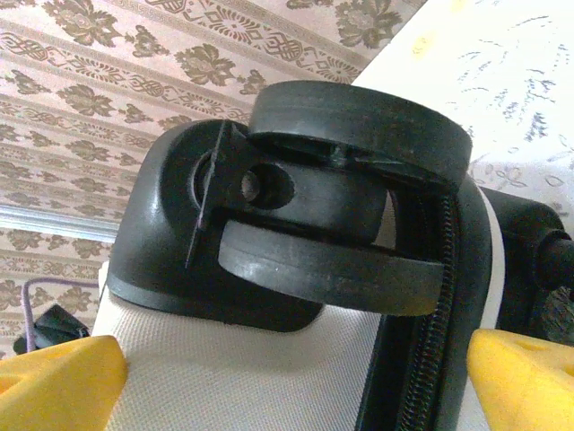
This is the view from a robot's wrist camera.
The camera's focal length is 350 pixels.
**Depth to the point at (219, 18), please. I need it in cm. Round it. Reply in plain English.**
38 centimetres.

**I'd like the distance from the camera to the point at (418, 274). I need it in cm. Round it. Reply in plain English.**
It's roughly 9 centimetres from the lens.

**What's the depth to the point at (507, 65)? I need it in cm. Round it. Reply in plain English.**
Close to 24 centimetres.

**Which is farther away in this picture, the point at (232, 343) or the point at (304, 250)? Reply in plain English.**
The point at (232, 343), by depth.

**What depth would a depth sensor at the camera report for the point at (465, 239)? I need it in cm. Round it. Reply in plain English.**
Close to 11 centimetres.

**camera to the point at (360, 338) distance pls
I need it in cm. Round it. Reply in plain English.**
12 centimetres.

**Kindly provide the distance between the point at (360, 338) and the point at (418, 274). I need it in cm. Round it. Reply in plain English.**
Just about 5 centimetres.

